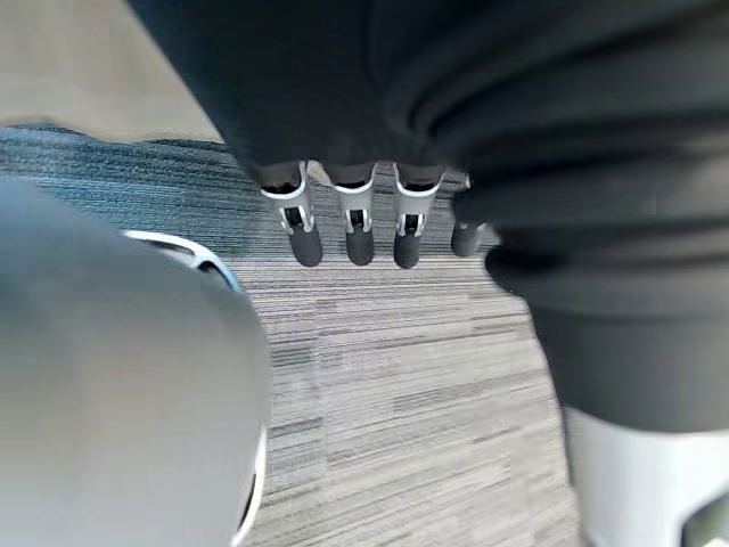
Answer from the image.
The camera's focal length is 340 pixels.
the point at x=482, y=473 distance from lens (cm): 73.4
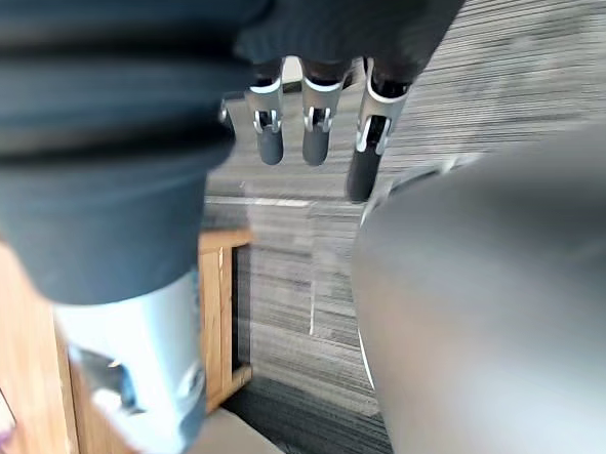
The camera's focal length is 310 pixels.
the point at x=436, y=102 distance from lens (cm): 55.8
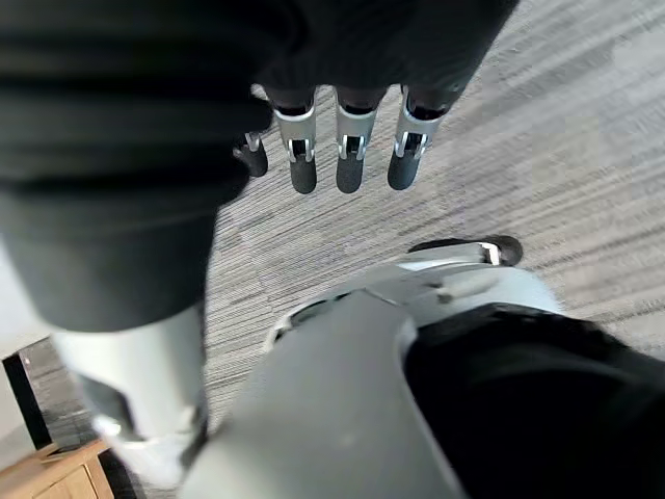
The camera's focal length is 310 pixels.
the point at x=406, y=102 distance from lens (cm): 11.7
